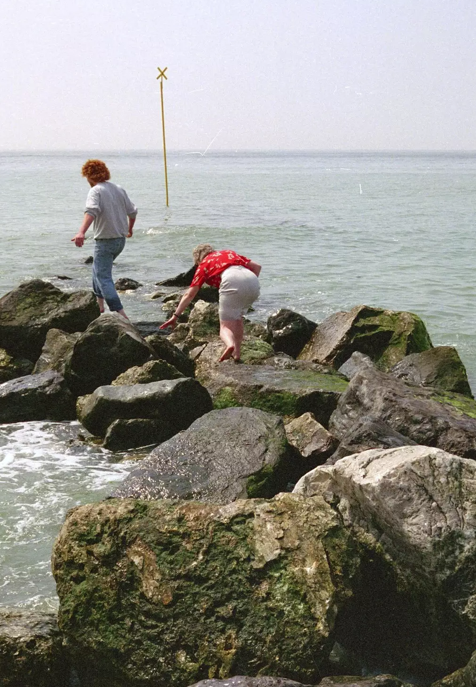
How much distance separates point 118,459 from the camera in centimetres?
739

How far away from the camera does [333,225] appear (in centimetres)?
3157

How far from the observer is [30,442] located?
7.96 metres

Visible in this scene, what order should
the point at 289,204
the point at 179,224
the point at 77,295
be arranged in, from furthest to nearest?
the point at 289,204 > the point at 179,224 > the point at 77,295

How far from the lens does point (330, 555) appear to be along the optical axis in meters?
4.08

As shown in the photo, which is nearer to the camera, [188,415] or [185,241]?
[188,415]

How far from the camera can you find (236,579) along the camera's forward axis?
13.0 ft

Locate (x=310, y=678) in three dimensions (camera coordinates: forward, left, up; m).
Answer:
(3.78, -0.34, -1.58)

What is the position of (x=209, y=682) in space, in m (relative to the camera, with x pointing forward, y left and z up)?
(3.67, 0.13, -1.55)

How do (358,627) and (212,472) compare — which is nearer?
(358,627)

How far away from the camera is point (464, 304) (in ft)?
52.7

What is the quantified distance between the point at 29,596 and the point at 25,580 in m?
0.21

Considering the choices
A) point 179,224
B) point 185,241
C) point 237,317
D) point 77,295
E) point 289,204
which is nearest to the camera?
point 237,317

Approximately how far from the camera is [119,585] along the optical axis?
4.03m

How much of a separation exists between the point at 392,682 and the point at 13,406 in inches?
229

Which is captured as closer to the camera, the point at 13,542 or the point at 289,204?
the point at 13,542

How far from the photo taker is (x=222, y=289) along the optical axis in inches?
361

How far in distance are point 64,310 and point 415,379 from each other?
15.1ft

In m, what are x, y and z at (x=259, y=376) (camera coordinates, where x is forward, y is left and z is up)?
(8.15, -0.22, -0.34)

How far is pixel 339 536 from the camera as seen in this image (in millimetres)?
4157

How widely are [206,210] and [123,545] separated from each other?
34.6 m

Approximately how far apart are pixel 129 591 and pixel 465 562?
1715 mm

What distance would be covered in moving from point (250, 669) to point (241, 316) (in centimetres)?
577
